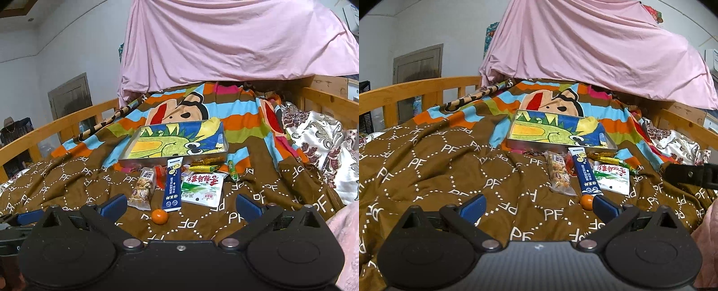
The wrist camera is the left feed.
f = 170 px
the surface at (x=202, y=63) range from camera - 83.6 cm
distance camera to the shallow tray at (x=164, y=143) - 62.8 cm
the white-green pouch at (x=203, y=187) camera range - 36.3 cm
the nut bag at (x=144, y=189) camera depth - 36.7 cm
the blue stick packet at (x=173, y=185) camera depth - 38.7 cm
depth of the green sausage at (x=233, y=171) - 38.7 cm
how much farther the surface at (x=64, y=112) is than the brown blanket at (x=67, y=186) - 133.2 cm
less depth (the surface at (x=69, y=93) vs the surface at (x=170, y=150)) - the surface at (x=170, y=150)
